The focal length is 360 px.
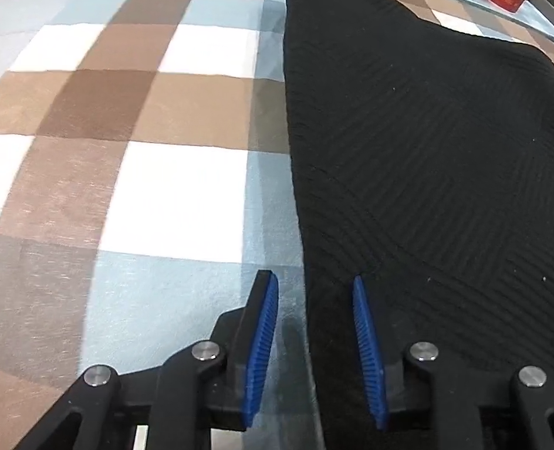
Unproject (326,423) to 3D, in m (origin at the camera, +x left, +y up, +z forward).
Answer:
(-0.016, -0.073, 0.118)

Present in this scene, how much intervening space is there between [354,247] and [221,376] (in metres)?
0.09

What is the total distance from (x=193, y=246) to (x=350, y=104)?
119mm

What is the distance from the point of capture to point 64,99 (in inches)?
8.30

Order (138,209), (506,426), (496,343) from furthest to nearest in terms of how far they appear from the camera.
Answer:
(138,209) > (496,343) > (506,426)

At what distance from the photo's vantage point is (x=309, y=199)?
6.39 inches

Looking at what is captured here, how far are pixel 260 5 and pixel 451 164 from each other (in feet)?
0.80

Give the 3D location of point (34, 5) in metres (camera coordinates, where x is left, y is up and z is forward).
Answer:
(1.261, 1.039, 1.272)

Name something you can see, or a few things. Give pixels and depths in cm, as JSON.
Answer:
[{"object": "table", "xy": [102, 149], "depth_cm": 19.4}, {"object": "black ribbed knit garment", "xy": [448, 185], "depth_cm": 18.7}]

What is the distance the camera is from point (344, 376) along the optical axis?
125mm

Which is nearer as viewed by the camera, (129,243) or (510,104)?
(129,243)

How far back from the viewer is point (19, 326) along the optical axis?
136 millimetres

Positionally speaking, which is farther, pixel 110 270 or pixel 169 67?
pixel 169 67

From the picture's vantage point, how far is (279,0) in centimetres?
32.0

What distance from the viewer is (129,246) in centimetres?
16.7

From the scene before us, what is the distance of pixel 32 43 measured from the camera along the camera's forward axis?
24.1cm

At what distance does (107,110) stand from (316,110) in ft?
0.44

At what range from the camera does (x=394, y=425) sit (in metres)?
0.07
